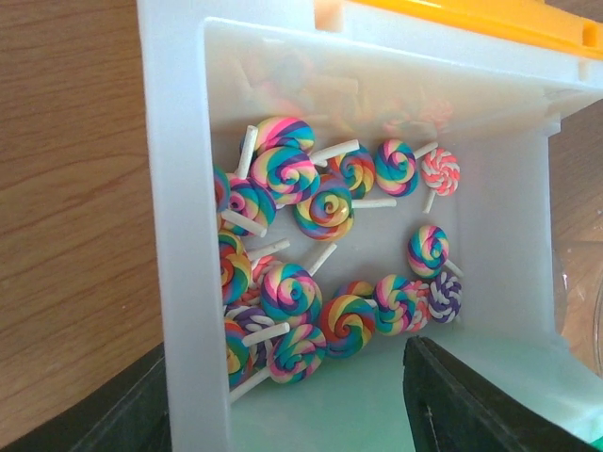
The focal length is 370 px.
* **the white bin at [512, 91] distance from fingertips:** 0.102 m.
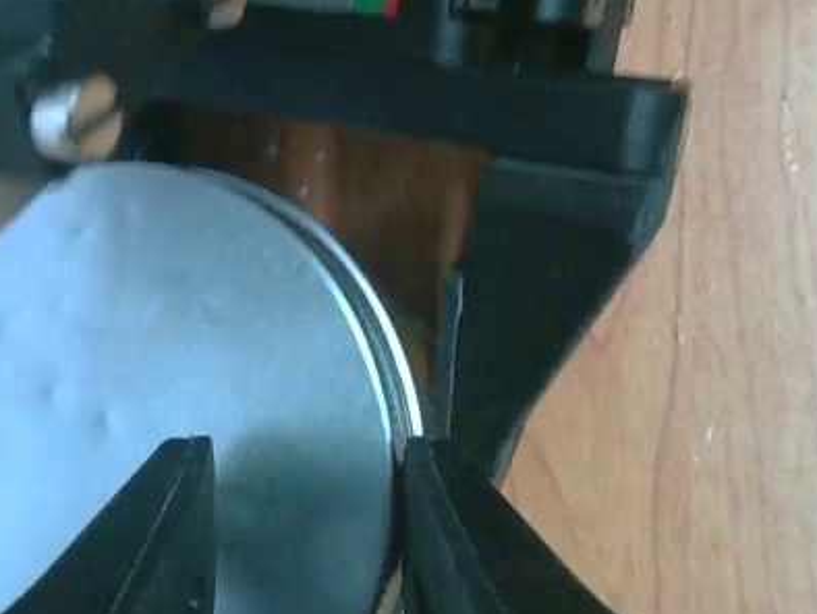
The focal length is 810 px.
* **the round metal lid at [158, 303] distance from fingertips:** 0.031 m.
